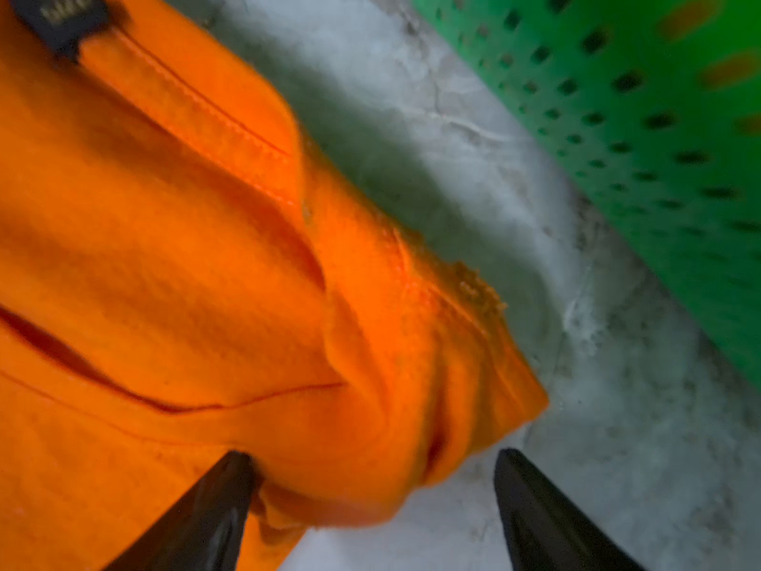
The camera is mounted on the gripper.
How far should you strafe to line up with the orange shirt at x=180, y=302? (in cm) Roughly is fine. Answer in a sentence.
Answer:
The side-to-side move that centers the gripper on the orange shirt at x=180, y=302 is 6 centimeters to the left.
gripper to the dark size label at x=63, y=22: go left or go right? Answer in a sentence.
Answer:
The dark size label at x=63, y=22 is positioned to the gripper's left.
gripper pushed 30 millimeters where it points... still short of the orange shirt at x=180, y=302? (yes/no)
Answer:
no
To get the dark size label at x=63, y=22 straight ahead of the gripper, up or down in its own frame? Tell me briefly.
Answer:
Shift up.
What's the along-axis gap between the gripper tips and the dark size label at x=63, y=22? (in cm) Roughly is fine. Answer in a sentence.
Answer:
The fingertips would draw even with the dark size label at x=63, y=22 after a forward move of 4 centimeters.
